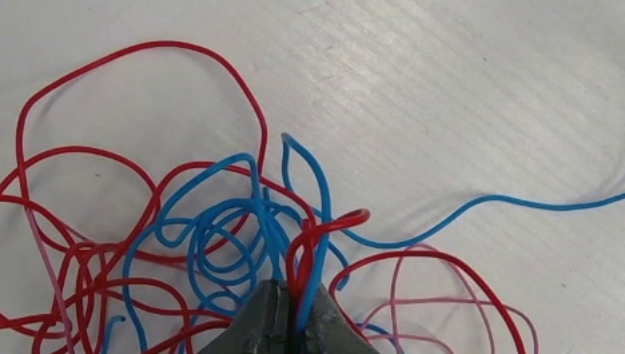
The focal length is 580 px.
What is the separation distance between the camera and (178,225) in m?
0.20

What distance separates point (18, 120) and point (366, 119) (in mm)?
118

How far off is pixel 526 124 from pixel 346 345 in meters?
0.14

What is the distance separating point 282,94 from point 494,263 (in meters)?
0.10

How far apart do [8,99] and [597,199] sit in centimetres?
20.7

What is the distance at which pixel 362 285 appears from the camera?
0.21 meters

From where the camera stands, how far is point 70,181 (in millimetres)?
197

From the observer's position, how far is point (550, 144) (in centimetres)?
20.4

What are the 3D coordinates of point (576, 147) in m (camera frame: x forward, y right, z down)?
(0.205, 0.092, -0.010)

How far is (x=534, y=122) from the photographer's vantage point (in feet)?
0.67

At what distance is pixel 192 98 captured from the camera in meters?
0.20

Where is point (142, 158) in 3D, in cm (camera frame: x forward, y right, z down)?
(19.7, -5.8, -0.6)

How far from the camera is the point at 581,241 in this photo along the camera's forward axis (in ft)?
0.68

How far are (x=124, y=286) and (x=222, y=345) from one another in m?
0.12

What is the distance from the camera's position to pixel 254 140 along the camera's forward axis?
7.82 inches

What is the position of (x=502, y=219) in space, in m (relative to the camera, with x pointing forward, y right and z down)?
(0.206, 0.067, 0.015)

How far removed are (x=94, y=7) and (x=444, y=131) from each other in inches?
4.87

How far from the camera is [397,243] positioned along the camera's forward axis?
0.20 m
